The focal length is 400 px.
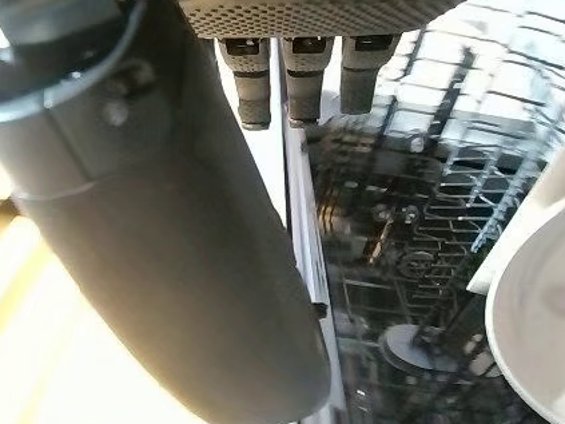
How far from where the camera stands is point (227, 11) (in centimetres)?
7.5

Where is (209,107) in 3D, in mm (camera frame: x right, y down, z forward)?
(-12, -17, 63)

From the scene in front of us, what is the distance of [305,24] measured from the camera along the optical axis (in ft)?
0.269

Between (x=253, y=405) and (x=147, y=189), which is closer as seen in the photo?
(x=147, y=189)

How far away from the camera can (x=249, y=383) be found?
0.087 m

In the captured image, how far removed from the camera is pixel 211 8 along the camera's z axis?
0.241 feet

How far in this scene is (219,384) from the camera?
0.086 m

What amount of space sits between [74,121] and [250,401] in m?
0.068

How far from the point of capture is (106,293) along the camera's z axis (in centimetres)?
7.2

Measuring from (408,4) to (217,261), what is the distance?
0.058 m

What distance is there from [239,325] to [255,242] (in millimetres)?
16

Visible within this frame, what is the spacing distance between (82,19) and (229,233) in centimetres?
3.9

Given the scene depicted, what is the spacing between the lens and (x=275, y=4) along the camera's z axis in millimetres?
72

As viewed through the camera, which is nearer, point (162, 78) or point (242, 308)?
point (162, 78)

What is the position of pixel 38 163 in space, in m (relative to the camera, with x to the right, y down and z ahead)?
(-0.036, -0.007, 0.058)

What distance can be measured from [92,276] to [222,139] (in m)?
0.033

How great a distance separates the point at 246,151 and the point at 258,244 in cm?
1.8

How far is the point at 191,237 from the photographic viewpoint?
0.065 m

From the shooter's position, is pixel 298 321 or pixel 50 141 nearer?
pixel 50 141

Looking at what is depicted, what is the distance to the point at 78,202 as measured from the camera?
0.198 feet

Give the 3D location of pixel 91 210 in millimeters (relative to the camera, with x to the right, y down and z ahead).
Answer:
(-29, 0, 61)
